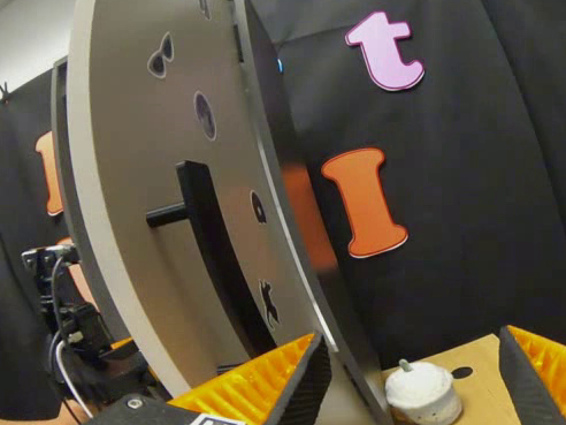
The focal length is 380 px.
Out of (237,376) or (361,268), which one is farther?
(361,268)

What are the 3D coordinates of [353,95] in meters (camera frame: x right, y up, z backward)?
(0.164, 0.327, -0.853)

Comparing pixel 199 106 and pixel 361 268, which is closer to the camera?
pixel 199 106

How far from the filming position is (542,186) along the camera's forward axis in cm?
76.1

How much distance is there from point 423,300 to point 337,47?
76.3cm

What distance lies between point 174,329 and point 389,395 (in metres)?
0.55

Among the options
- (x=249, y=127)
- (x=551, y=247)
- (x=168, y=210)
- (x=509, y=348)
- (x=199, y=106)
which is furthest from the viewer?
(x=551, y=247)

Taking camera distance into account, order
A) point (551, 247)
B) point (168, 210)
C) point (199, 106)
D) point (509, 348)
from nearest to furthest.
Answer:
point (509, 348) < point (168, 210) < point (199, 106) < point (551, 247)

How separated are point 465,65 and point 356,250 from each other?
2.014ft

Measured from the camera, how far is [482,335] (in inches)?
32.10

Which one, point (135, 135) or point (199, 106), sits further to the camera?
point (199, 106)

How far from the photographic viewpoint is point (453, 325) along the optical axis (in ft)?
2.73

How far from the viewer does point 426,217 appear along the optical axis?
0.83 metres

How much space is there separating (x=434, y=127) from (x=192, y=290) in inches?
31.83

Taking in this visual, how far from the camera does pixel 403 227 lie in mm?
842

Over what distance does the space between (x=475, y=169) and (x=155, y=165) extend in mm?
817

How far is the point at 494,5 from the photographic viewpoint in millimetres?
769

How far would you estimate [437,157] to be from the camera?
82.1 cm

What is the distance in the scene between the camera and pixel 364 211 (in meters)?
0.85

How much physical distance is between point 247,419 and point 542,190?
37.34 inches

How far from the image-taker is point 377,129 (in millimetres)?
846

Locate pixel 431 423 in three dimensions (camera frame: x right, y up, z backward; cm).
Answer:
(21.6, -43.6, -52.1)

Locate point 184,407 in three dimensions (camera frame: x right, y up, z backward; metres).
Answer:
(-0.036, -0.067, -0.096)
